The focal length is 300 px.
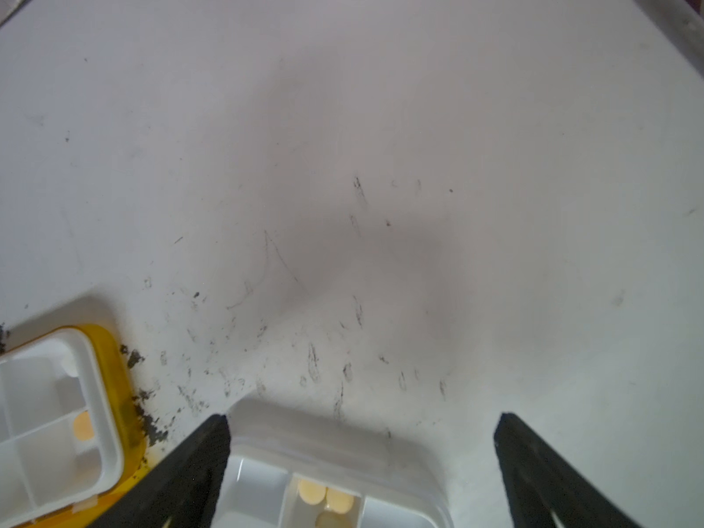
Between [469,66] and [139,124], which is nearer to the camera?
[469,66]

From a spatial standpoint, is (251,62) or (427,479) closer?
(427,479)

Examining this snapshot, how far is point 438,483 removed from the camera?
0.119 meters

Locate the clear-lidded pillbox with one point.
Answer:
(331, 475)

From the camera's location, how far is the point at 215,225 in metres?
0.142

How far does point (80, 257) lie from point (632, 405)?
252 mm

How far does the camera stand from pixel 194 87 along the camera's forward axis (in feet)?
0.485

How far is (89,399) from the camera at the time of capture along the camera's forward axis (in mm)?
128

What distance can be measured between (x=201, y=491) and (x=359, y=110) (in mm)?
141

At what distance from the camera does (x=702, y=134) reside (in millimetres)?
112

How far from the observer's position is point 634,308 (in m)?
0.112

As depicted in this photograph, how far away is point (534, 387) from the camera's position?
4.57 inches

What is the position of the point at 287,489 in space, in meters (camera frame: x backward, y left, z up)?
(-0.127, 0.027, -0.088)

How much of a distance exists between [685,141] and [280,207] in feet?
0.554

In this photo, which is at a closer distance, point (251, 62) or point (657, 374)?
point (657, 374)

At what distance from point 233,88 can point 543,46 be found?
0.141 m

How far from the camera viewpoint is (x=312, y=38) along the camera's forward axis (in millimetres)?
140

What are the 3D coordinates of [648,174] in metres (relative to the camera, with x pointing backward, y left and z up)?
(-0.114, -0.119, 0.034)
